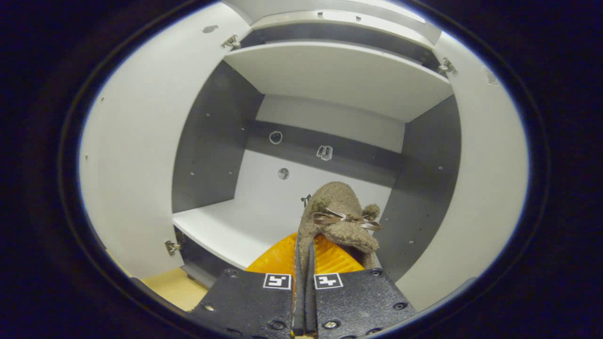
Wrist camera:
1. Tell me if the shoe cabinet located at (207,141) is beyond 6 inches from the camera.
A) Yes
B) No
A
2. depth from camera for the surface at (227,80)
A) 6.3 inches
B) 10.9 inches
B
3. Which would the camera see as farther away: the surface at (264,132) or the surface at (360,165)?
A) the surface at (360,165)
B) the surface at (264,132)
B
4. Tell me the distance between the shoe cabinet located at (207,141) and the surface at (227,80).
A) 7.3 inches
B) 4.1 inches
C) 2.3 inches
A
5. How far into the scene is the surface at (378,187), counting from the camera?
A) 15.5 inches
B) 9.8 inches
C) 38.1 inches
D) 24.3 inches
A
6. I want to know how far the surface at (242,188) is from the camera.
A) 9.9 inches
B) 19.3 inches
B
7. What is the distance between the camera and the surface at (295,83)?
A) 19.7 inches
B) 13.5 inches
B
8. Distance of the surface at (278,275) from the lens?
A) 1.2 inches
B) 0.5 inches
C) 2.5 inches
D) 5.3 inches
C
